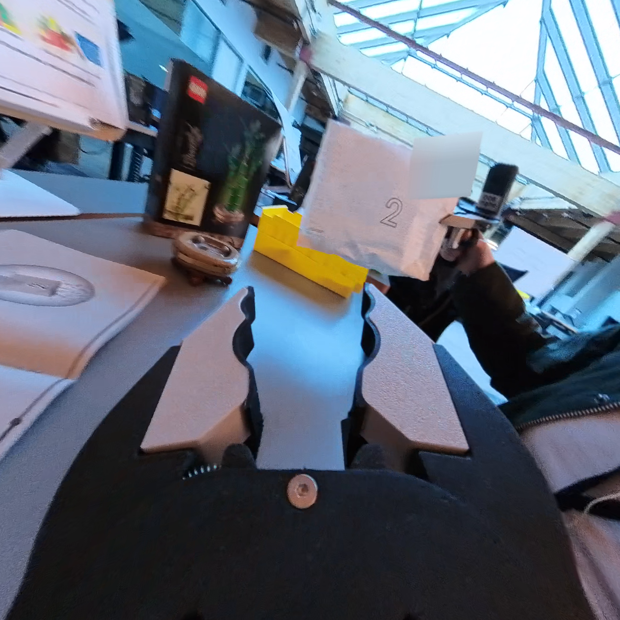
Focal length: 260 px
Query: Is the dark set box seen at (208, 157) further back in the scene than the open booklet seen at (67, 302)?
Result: Yes.
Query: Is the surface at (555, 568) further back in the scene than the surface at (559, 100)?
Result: No.
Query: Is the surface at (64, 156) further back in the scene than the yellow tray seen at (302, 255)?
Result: Yes.
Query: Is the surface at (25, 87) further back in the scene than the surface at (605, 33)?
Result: No.
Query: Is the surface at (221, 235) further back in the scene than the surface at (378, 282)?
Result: No.
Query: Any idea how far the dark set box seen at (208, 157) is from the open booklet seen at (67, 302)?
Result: 32.6 centimetres.
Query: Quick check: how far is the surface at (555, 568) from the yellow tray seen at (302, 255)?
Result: 60.5 centimetres.
